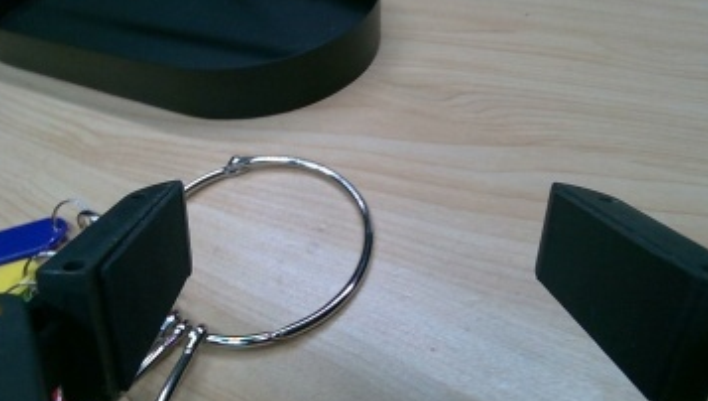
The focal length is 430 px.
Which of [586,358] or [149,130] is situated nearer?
[586,358]

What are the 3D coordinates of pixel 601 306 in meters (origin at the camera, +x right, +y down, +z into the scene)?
(0.045, 0.019, 0.081)

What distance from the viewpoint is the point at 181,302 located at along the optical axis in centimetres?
14.9

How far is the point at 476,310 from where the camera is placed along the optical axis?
5.73 inches

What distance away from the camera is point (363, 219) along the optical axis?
0.168m

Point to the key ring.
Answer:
[290, 249]

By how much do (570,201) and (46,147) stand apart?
0.231m

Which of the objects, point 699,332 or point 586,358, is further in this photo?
point 586,358

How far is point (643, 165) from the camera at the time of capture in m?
0.186

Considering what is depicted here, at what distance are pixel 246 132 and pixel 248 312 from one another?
9.6 centimetres

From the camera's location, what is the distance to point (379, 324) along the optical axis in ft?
0.469

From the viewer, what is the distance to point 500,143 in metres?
0.197

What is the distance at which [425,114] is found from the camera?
21.2 centimetres

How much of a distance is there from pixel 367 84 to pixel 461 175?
7.8 cm

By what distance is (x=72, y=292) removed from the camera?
6.1 cm

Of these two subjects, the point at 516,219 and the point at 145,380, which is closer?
the point at 145,380

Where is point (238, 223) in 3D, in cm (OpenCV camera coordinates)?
(-4.6, 0.9, 17.1)
